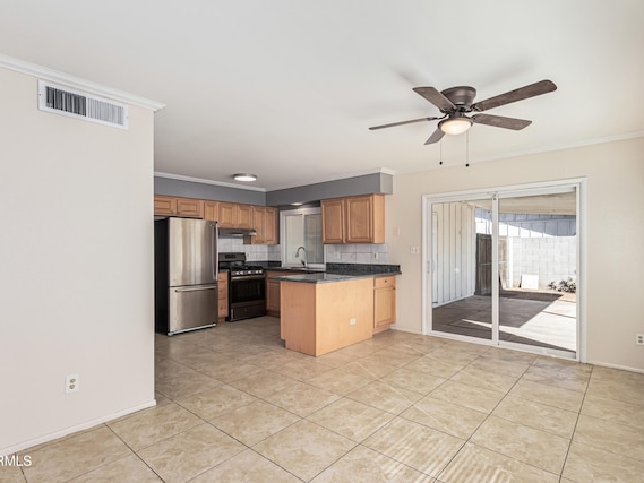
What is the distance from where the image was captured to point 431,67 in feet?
7.66

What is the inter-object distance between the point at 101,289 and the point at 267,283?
4.20m

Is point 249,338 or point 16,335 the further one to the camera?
point 249,338

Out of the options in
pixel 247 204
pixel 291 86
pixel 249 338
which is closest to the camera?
pixel 291 86

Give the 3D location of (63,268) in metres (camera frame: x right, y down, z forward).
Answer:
(-1.73, 0.18, 2.40)

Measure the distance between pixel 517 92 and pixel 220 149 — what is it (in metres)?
3.10

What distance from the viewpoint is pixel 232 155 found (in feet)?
14.7

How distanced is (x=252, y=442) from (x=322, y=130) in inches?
108

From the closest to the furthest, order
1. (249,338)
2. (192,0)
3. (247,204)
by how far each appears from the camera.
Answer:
1. (192,0)
2. (249,338)
3. (247,204)

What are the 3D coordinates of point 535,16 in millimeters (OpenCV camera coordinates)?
(1069, -1128, 1857)

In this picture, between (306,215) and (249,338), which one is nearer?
(249,338)

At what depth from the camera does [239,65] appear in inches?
90.2

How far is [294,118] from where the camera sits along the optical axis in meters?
3.25

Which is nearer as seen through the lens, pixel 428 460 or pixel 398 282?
pixel 428 460

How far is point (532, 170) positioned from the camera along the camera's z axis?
14.4 feet

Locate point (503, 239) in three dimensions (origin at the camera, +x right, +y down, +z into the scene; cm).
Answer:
(231, -3, 472)

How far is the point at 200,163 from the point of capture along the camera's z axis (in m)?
4.88

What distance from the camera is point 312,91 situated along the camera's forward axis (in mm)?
2690

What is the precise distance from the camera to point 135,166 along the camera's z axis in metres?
2.76

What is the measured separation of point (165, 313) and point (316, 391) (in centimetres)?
309

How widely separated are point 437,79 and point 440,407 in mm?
2460

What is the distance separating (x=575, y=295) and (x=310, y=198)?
395 cm

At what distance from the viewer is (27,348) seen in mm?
2249
